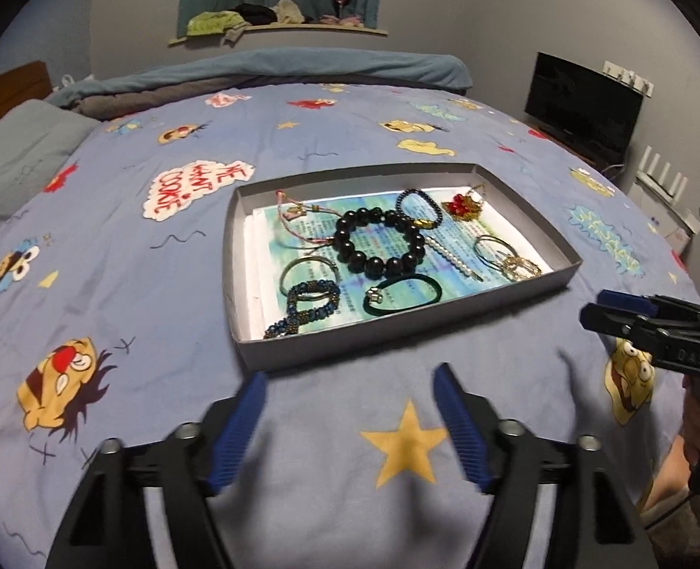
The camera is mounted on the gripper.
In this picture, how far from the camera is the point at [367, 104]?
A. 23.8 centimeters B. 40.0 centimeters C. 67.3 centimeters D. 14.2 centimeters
C. 67.3 centimeters
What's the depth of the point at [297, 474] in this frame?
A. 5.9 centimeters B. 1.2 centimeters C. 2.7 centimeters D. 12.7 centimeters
D. 12.7 centimeters
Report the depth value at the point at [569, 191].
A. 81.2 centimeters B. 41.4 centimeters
B. 41.4 centimeters
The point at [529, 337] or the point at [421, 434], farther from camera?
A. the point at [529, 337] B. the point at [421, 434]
A. the point at [529, 337]
